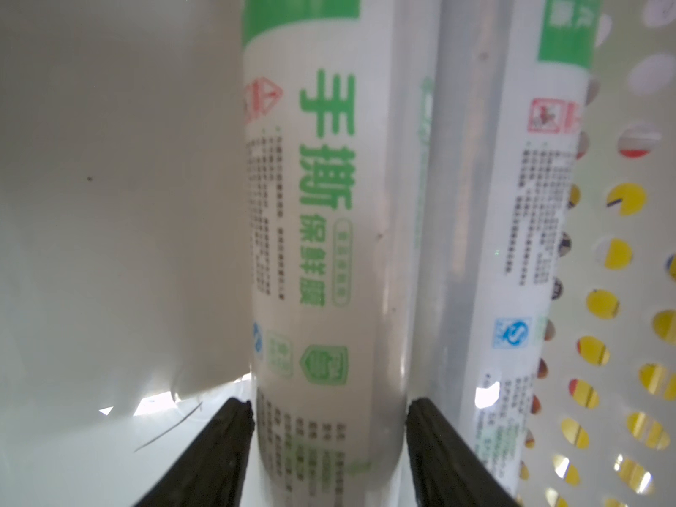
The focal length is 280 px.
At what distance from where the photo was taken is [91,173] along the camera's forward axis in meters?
0.076

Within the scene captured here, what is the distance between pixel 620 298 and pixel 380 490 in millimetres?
87

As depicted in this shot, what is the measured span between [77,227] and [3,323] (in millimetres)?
33

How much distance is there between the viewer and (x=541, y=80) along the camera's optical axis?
2.63 inches

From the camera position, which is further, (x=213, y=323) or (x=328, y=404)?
(x=213, y=323)

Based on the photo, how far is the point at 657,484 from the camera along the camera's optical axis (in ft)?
0.287

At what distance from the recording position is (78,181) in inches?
2.96

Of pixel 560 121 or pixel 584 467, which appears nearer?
pixel 560 121

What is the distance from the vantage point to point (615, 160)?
81 mm

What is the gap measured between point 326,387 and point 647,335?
3.69 inches

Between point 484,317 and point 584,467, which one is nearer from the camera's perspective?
point 484,317

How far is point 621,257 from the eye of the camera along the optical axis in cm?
8.5

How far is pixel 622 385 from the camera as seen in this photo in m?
0.089

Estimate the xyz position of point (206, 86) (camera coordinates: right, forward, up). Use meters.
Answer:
(-0.038, 0.080, 0.045)

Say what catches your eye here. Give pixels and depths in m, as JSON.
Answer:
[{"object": "basket", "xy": [648, 307], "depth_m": 0.083}, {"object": "silvery-white roll", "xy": [321, 220], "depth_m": 0.057}]

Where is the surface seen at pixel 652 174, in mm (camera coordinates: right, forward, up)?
(83, 77, 20)

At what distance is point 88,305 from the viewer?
0.272ft

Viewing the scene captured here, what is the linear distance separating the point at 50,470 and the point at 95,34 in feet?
0.411
